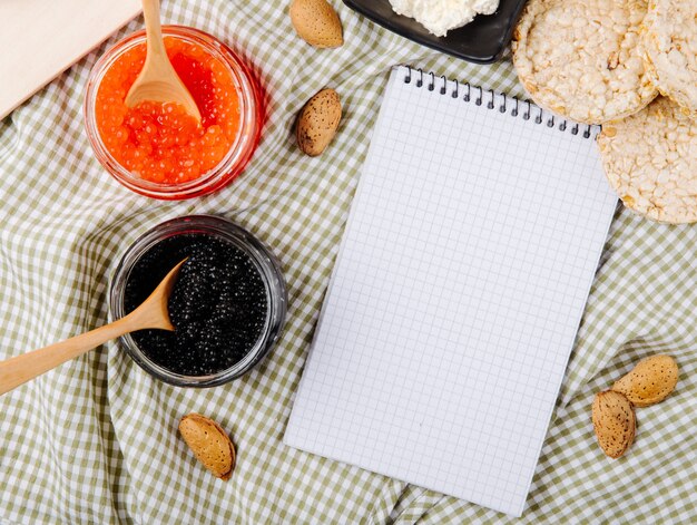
What's the camera depth reading for the whole almond at pixel (614,423)?
Answer:
0.596 metres
Work out how far the metal spiral binding at pixel (491,101) is from the camera's viewpoint.
Answer:
0.596 metres
depth of pixel (126,141)
Answer:
0.568 metres
The glass jar of black caviar at pixel (203,300) is how far from the camera?
Answer:
0.562 metres
Report the depth value at the glass jar of red caviar at pixel (168,128).
Answer:
0.570 metres
What distance is there between the glass jar of red caviar at pixel (168,128) and the glass jar rim at pixel (238,242)?
Answer:
0.067 metres
i need the depth for the spiral notebook at pixel (454,291)
Answer:
0.605 metres
